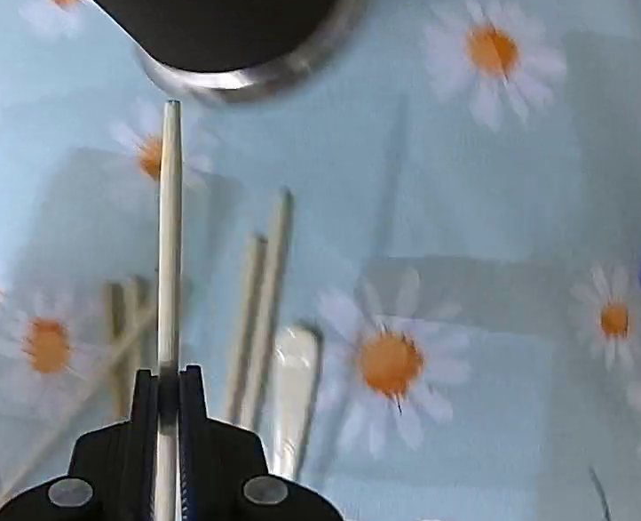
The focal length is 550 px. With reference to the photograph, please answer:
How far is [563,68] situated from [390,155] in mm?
84

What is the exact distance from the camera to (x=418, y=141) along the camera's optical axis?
8.08 inches

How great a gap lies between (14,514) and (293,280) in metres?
0.15

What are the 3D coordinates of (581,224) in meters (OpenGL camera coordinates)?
(0.100, 0.013, -0.189)

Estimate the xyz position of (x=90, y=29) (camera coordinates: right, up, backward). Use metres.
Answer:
(-0.112, 0.120, -0.244)

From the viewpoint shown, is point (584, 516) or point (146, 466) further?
point (584, 516)

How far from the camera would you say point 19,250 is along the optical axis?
231 mm

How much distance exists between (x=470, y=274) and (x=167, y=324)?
116mm

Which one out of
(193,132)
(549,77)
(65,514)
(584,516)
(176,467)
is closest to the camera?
(65,514)

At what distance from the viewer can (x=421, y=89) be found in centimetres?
20.8

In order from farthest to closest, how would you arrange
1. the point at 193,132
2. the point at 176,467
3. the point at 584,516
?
the point at 193,132 → the point at 584,516 → the point at 176,467

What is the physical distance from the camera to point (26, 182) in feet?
0.77

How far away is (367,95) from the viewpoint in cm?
21.2

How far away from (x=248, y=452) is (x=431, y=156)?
14.3cm

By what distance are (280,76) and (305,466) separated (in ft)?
0.50

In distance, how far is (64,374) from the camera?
0.708 ft

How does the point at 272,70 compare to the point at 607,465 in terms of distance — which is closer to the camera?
the point at 607,465

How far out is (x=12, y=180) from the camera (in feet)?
0.78

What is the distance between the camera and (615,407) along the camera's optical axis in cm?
17.7

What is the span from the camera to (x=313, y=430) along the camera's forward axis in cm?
19.5

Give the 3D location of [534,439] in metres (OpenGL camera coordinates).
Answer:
(0.081, -0.063, -0.181)

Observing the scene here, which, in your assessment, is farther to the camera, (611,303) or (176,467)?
(611,303)

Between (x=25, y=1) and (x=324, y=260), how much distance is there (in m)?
0.23
